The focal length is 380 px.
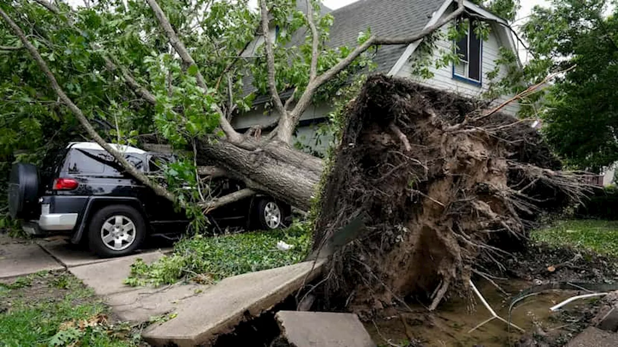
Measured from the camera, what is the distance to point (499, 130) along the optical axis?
156 inches

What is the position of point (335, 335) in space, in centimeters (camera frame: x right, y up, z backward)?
(18, -111, -261)

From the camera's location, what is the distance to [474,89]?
10.4 meters

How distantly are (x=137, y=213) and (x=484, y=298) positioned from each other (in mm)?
4869

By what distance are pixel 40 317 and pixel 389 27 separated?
9825mm

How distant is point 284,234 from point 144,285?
2.50m

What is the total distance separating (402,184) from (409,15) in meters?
8.48

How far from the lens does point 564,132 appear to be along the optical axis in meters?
10.5

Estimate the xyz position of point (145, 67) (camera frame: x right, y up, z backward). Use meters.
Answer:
(-3.08, 1.99, -7.16)

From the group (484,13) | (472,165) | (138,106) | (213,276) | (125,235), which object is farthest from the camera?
(484,13)

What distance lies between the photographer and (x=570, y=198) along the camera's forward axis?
4.79 metres

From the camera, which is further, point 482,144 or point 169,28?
point 169,28

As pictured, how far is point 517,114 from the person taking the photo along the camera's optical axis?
249 inches

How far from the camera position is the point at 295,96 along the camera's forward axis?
834 cm

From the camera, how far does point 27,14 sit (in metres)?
6.03

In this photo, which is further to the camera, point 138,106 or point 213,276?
point 138,106

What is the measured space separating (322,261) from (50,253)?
5.09 m

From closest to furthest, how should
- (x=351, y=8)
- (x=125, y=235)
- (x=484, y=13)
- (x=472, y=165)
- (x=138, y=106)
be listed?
(x=472, y=165), (x=125, y=235), (x=138, y=106), (x=484, y=13), (x=351, y=8)

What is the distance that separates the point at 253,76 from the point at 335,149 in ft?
20.4

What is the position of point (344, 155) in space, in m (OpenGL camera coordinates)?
(0.30, 0.15, -3.14)

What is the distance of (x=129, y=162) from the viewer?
5883 mm

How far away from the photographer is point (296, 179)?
5.72m
